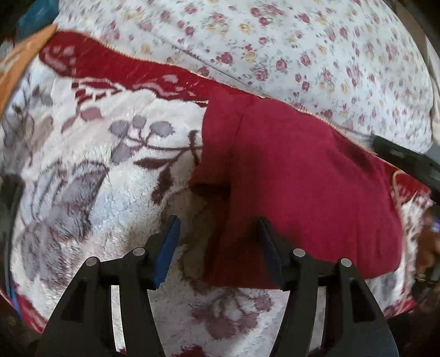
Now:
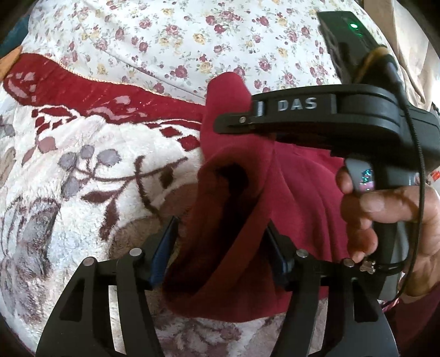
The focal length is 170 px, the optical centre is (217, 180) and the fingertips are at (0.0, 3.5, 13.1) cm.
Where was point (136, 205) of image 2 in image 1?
[191, 174]
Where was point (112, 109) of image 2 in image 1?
[161, 85]
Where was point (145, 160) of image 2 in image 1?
[198, 134]
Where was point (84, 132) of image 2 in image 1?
[136, 103]
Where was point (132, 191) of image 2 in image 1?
[188, 161]
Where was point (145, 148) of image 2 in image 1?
[198, 124]
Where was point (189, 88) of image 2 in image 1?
[233, 74]
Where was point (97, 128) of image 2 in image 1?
[149, 101]
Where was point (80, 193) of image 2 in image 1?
[132, 158]
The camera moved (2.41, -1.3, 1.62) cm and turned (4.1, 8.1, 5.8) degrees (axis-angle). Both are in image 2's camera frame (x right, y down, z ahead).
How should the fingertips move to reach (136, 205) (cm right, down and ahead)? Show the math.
Match in image 1: (191, 174)
Lens distortion: too large to triangulate
Depth ~ 13.3 cm
Right of the camera ~ -7.0 cm
Down from the camera ~ 2.2 cm
Offset = (right, down, depth) - fingertips = (-7.0, 2.2, 13.3) - (0.0, 3.5, 13.1) = (-7.0, -1.3, 0.2) cm
Would the fingertips close on that exact spot? no
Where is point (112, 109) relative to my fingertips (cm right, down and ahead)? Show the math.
Match in image 1: (161, 85)
Lens distortion: too large to triangulate
Depth ~ 19.5 cm
Right of the camera ~ -15.3 cm
Down from the camera ~ -10.3 cm
Offset = (right, down, depth) - fingertips = (-15.3, -10.3, 19.5) - (0.0, 3.5, 13.1) = (-15.3, -13.8, 6.4) cm
Would the fingertips close on that exact spot? no
